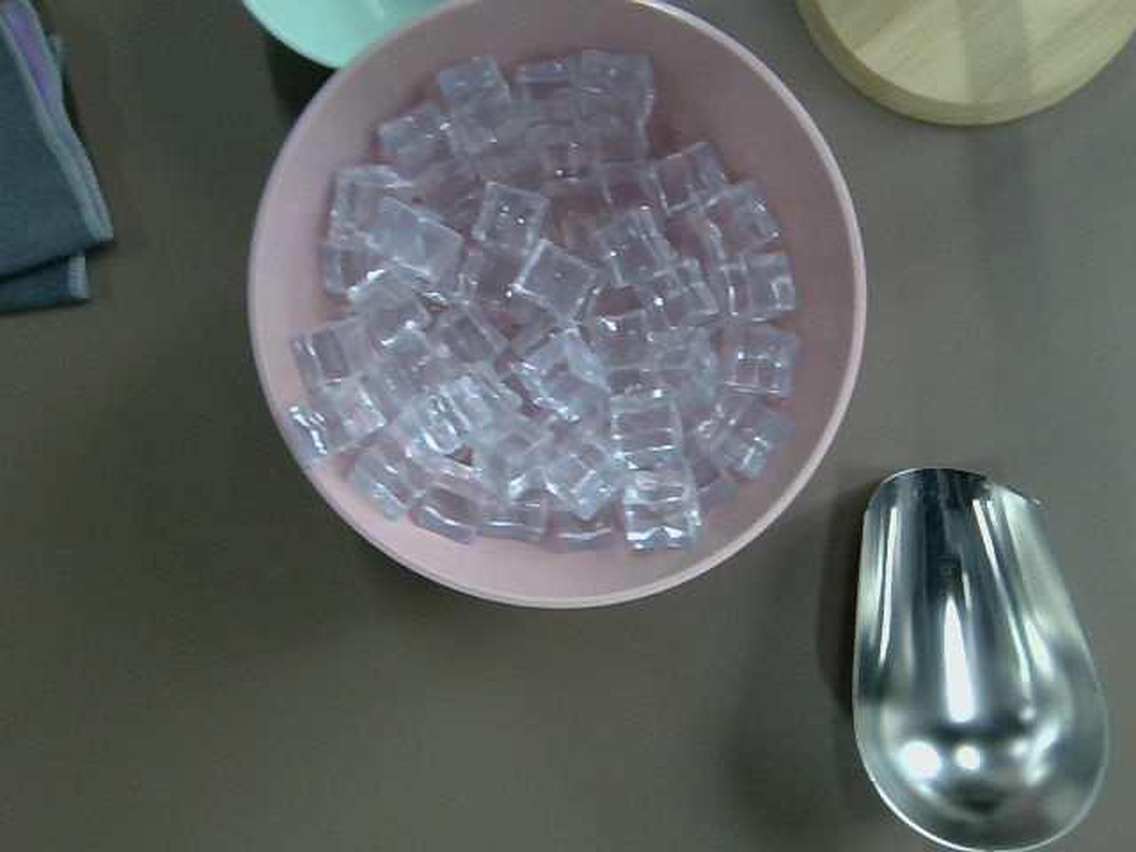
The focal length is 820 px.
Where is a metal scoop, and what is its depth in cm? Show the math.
Pixel: (980, 714)
Edge pixels: (854, 659), (1090, 659)
Apparent size = 1090 - 854 = 236 px
Physical size: about 9.1 cm
Distance = focal length * physical size / apparent size = 820 * 9.1 / 236 = 31.6 cm
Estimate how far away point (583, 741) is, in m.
0.373
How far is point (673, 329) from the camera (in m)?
0.304
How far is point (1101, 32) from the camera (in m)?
0.331
